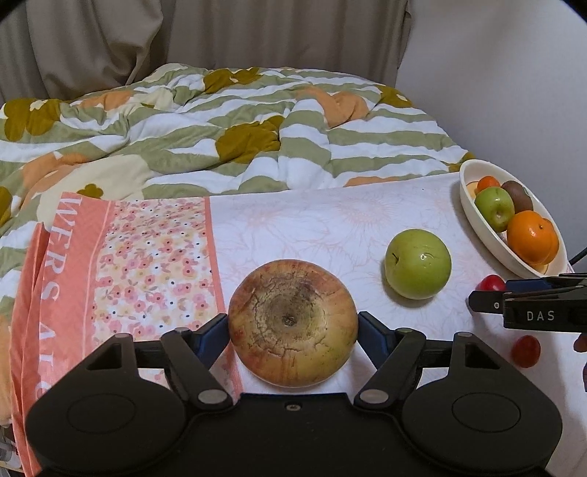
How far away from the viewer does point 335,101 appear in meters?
0.734

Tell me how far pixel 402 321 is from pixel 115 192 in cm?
55.3

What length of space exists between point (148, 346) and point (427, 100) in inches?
51.68

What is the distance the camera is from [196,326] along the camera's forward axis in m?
0.178

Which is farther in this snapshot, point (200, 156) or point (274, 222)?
point (200, 156)

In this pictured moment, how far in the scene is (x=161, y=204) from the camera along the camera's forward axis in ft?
0.867

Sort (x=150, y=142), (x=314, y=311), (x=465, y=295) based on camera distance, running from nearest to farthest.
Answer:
(x=314, y=311), (x=465, y=295), (x=150, y=142)

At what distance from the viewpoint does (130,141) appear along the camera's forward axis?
0.591 meters

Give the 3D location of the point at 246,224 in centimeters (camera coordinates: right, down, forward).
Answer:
(-4.1, -2.7, 23.4)

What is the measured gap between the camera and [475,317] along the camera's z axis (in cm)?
20.4

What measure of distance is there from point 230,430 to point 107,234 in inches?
9.52

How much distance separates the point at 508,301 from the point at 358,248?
0.434 feet

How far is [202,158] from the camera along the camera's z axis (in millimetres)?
546

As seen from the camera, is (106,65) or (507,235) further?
(106,65)

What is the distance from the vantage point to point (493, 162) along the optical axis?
767 millimetres

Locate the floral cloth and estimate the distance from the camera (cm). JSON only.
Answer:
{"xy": [294, 220], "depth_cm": 24.2}

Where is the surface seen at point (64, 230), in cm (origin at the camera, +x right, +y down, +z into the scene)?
(-22.6, -2.6, 19.9)

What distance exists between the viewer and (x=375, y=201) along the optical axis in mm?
273
